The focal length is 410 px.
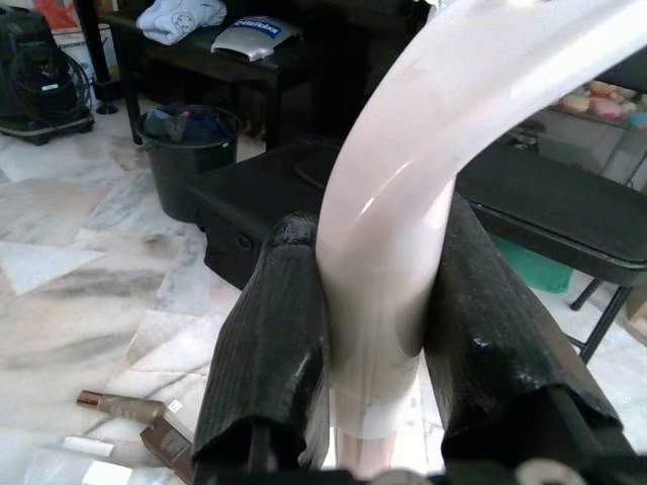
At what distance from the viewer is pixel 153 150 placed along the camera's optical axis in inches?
42.85

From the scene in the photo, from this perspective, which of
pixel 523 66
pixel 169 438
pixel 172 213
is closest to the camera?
pixel 523 66

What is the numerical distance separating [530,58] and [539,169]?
0.96 meters

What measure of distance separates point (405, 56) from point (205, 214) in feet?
3.09

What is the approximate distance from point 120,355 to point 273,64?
0.78 meters

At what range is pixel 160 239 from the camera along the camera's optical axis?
1141 mm

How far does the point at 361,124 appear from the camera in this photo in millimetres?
62

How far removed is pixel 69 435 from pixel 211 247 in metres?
0.48

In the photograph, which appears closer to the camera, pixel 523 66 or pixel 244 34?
pixel 523 66

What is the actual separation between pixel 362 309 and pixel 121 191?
140.1cm

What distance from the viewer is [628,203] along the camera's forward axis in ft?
2.74

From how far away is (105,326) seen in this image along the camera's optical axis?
902 mm

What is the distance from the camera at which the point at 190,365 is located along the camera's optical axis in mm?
853

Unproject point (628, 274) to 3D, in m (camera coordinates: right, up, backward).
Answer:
(0.473, -0.063, -0.635)

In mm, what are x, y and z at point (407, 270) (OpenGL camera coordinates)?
(13, -5, -62)

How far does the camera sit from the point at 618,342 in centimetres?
106.4

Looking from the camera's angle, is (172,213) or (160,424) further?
(172,213)

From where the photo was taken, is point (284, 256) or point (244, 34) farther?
point (244, 34)

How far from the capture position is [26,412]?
0.75m

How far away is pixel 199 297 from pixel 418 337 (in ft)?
3.23

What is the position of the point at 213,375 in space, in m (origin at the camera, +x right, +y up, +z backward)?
(-0.017, -0.022, -0.062)

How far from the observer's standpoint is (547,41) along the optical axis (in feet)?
0.21

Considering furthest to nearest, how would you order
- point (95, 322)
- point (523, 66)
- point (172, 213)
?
point (172, 213)
point (95, 322)
point (523, 66)
